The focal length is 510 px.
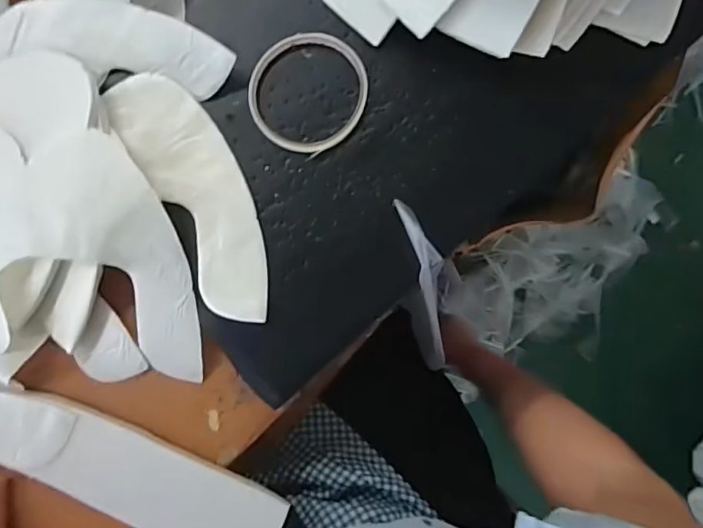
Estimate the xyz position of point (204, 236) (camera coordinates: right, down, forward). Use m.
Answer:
(-0.105, -0.019, 0.358)

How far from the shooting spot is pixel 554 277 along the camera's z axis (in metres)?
0.993

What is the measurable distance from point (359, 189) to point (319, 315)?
0.307 ft

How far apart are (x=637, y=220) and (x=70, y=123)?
1.006 m

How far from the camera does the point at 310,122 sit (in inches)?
14.39

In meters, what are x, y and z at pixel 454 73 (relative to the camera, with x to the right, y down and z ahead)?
(0.073, -0.135, 0.362)

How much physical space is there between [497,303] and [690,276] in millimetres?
441

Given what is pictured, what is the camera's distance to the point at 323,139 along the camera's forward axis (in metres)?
0.364

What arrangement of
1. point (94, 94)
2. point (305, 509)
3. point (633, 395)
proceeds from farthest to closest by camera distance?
point (633, 395), point (305, 509), point (94, 94)

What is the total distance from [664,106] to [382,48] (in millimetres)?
956

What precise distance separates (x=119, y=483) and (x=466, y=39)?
0.388 metres

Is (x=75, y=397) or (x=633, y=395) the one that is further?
(x=633, y=395)

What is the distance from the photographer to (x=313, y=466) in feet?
1.363

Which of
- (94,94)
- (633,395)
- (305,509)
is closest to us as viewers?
(94,94)

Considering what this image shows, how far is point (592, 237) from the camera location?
1040mm

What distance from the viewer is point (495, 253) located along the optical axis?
99.3 cm

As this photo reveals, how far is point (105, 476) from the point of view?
0.357m

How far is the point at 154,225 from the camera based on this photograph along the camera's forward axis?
346mm

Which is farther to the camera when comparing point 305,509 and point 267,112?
point 305,509

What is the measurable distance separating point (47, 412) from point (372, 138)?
12.15 inches

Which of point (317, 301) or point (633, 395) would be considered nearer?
point (317, 301)

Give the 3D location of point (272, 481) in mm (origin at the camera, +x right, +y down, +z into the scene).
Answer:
(-66, 181, 419)

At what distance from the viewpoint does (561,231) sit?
1060 millimetres
